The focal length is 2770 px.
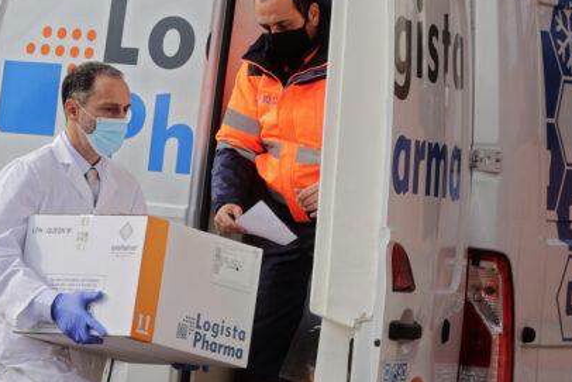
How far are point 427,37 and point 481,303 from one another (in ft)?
2.84

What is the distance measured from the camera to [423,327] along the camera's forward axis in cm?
766

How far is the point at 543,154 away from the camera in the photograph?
8.25 m

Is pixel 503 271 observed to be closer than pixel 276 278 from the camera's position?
Yes

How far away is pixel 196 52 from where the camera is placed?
920 centimetres

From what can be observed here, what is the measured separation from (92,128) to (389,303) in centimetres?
132

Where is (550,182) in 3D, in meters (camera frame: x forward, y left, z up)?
(8.30, -0.79, 0.03)

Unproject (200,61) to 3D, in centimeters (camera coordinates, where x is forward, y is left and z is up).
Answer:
(919, 28, 43)

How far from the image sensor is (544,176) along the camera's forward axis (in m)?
8.26

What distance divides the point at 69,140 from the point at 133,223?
93cm

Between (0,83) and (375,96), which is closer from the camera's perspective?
(375,96)

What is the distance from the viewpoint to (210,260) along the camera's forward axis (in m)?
7.75

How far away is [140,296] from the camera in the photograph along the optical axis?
728 cm

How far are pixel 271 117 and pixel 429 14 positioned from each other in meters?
2.10

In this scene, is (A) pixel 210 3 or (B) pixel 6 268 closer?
(B) pixel 6 268

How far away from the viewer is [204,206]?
30.0 ft

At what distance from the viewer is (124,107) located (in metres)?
8.27

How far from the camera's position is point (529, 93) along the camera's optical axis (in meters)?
8.20

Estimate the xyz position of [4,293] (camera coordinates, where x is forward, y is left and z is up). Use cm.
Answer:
(763, 77, -28)

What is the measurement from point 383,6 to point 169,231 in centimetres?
84

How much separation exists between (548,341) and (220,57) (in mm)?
1634
